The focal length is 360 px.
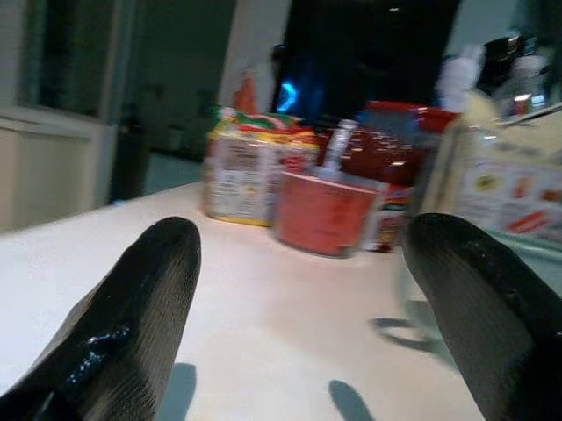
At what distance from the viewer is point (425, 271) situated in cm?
8.8

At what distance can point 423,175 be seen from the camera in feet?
1.661

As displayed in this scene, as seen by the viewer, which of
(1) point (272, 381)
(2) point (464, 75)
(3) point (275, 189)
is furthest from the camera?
(2) point (464, 75)

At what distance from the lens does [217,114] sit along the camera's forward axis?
59.4 cm

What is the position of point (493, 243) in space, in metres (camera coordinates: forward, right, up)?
(0.072, 0.044, -0.008)

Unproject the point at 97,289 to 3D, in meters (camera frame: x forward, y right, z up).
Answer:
(0.063, -0.033, -0.015)

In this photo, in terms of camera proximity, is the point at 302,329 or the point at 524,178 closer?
the point at 302,329

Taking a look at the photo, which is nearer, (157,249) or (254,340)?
(157,249)

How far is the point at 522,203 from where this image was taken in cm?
40.4

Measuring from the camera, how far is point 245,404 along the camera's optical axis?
0.473 feet

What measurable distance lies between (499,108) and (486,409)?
0.501 metres

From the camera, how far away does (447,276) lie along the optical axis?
0.080 metres

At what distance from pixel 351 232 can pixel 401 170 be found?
0.135 metres

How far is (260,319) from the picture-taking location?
0.729ft

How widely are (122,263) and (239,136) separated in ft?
1.397

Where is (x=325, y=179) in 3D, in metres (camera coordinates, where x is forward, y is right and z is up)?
(0.518, 0.066, 0.039)

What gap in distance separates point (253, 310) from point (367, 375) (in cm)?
8.2

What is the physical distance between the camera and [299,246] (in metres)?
0.412

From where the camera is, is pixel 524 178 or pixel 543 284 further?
pixel 524 178

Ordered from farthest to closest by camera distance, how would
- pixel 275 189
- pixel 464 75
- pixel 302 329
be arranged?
pixel 464 75
pixel 275 189
pixel 302 329

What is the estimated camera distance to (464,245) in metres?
0.074

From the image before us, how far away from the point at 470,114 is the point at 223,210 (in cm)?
33.6

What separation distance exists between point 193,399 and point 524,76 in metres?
0.584
